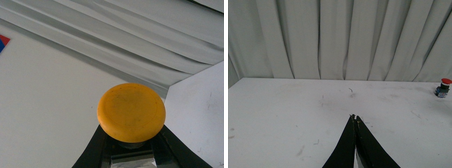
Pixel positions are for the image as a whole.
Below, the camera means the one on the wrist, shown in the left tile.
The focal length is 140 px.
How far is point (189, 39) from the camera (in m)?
0.464
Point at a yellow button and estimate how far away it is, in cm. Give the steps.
Position in the image: (131, 112)
Endpoints: (108, 90), (154, 135)
Size in the image = √((154 - 108)² + (135 - 90)²) = 64 px
True size ≈ 3.3 cm
Distance from the camera = focal length × true size / size in the image = 140 × 3.3 / 64 = 7.2 cm
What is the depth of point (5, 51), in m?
0.821
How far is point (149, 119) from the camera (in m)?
0.068
